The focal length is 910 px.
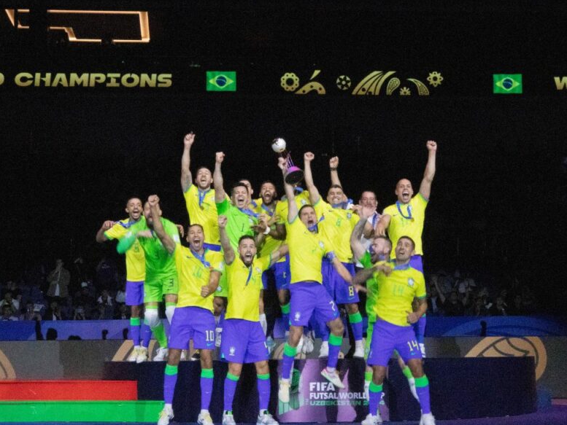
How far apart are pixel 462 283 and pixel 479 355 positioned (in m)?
4.14

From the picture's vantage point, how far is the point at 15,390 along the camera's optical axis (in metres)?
10.8

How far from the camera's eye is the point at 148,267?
34.5 feet

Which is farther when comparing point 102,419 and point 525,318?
point 525,318

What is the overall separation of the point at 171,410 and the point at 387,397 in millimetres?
2372

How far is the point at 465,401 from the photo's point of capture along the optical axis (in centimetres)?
1036

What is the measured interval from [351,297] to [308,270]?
3.01 ft

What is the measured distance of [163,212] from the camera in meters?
19.4

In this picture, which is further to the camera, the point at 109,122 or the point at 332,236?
the point at 109,122

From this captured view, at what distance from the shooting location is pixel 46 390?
35.3 feet

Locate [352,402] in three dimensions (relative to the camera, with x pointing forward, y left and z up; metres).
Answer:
(10.07, -0.76, -2.10)

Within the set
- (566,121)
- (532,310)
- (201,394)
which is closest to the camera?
(201,394)

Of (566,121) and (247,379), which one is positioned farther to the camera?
(566,121)

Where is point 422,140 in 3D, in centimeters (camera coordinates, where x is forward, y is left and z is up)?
(2093, -319, 166)

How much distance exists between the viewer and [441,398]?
1027 cm

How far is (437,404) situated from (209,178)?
365cm

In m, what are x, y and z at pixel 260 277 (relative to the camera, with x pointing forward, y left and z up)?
(9.70, 0.24, -0.69)

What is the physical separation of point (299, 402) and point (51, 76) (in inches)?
415

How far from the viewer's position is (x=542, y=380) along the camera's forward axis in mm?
13794

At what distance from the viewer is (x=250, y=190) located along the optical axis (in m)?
10.6

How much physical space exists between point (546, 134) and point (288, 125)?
5.93 meters

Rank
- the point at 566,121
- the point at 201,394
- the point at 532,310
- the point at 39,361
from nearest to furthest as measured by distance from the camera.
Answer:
1. the point at 201,394
2. the point at 39,361
3. the point at 532,310
4. the point at 566,121

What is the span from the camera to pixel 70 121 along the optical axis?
68.7 ft
